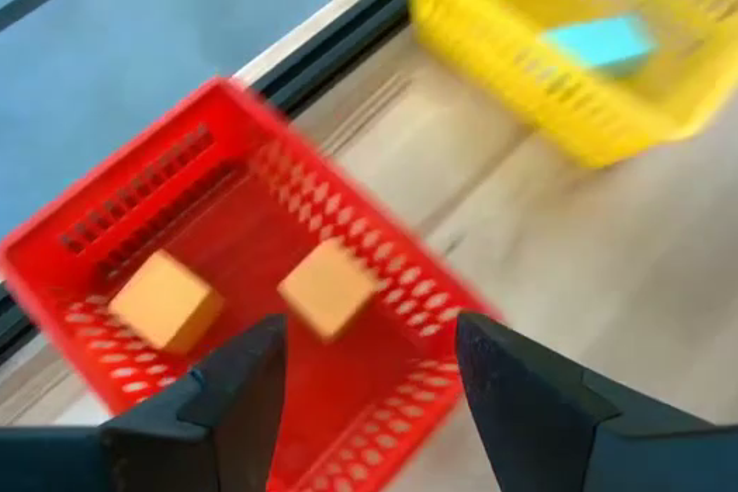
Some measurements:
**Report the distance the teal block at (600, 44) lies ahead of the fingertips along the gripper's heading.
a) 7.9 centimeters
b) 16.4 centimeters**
b

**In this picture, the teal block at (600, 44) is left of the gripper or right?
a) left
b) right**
b

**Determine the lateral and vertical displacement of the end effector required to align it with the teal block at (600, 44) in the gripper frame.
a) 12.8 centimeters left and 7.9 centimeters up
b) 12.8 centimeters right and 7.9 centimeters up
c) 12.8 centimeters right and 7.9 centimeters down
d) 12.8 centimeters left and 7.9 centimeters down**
b

